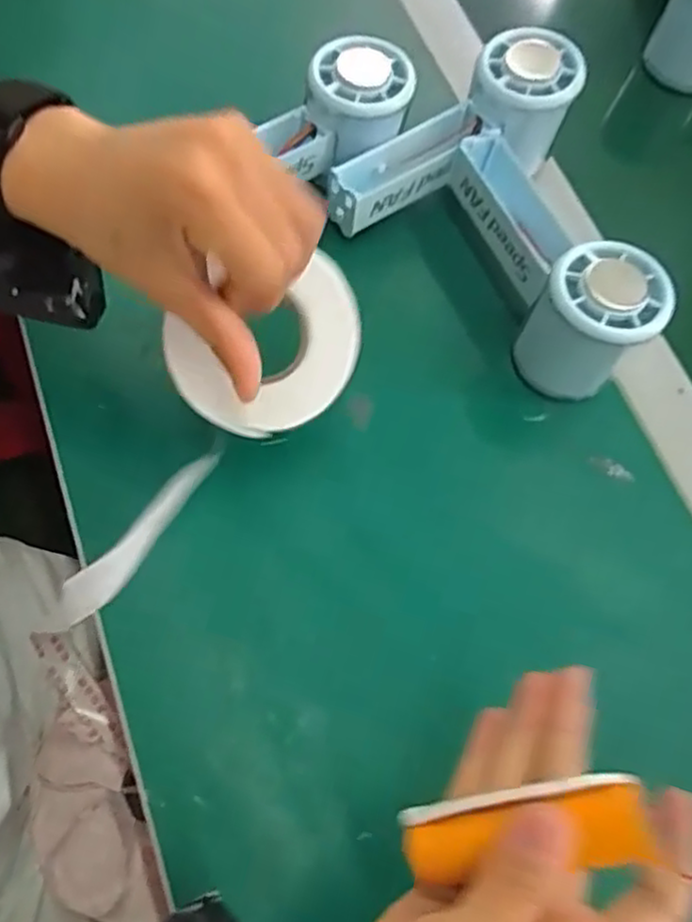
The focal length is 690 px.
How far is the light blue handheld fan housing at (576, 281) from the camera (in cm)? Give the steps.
Edge pixels: (454, 156), (667, 326)
Real size ≈ 14.5 cm
Size in the image = √((667 − 454)² + (326 − 156)²) = 273 px
Distance from the camera = focal length × real size / size in the image = 690 × 14.5 / 273 = 36.6 cm
